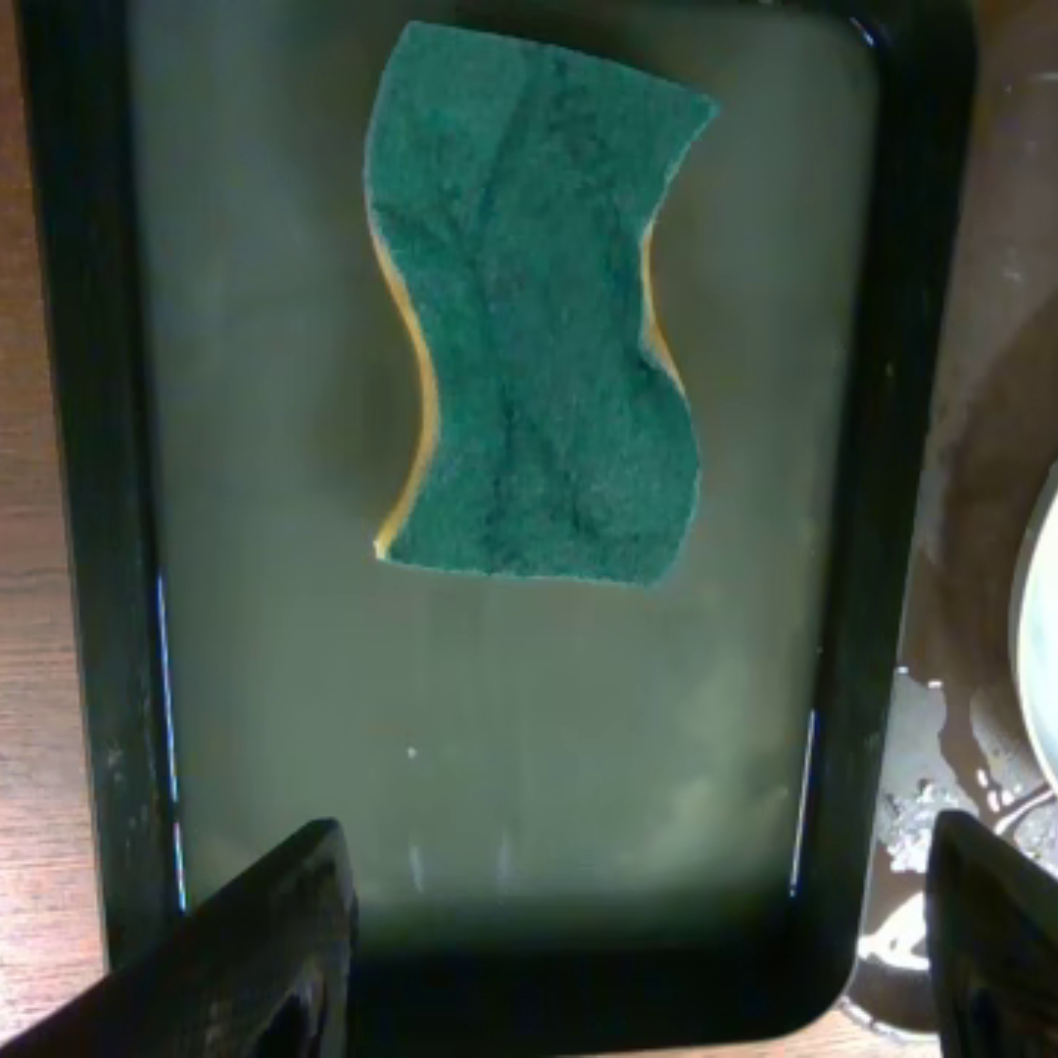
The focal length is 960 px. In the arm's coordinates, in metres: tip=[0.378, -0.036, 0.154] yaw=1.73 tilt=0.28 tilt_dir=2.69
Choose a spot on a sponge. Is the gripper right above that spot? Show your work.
Sponge: at (530, 136)
Going straight down, the gripper lands at: (549, 546)
Error right in the image ≈ -0.004 m
Error up in the image ≈ 0.090 m
Image right, in the arm's axes = (cos(yaw), sin(yaw)) = (cos(1.73), sin(1.73)) = (-0.159, 0.987)
Image up, in the arm's axes = (-sin(yaw), cos(yaw)) = (-0.987, -0.159)
Move = error right × image right + error up × image up = -0.004 × (-0.159, 0.987) + 0.090 × (-0.987, -0.159) = (-0.088, -0.018) m
New position = tip + move = (0.378, -0.036) + (-0.088, -0.018) = (0.290, -0.054) m
Length of the move = √((-0.088)² + (-0.018)²) = 0.090 m
Lined up (within 0.02 m)? 0.090 ≥ 0.02, so no
